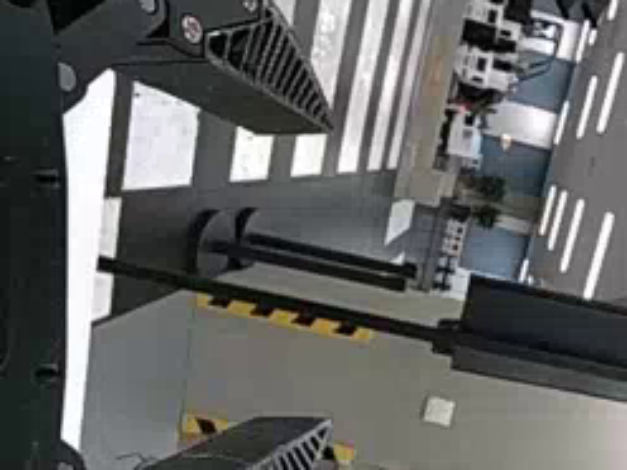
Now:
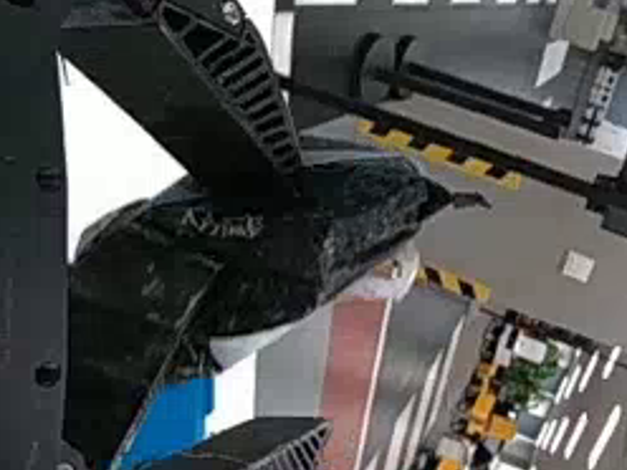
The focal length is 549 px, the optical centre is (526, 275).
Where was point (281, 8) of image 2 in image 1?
[110, 194]
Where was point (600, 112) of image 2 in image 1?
[453, 260]
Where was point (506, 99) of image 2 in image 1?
[351, 259]
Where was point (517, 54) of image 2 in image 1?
[363, 216]
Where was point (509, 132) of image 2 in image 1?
[355, 290]
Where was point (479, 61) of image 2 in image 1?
[324, 226]
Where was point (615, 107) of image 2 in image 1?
[467, 254]
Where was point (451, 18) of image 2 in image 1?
[292, 190]
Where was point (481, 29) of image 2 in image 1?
[323, 196]
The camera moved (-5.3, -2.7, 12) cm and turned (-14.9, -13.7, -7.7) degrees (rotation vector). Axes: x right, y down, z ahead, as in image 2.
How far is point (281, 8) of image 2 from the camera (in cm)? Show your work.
Match in image 1: (110, 194)
Lens distortion: small
Without the rotation = (110, 194) rotated by (14.9, 13.7, 7.7) degrees = (286, 16)
Parallax in y = 16 - 8 = 8 px, too small to triangulate
Estimated depth ≈ 168.2 cm
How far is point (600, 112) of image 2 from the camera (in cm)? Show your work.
Match in image 1: (453, 260)
Lens distortion: small
Without the rotation = (453, 260) rotated by (14.9, 13.7, 7.7) degrees = (598, 112)
Parallax in x = 598 - 600 = -2 px, too small to triangulate
Estimated depth ≈ 1187.2 cm
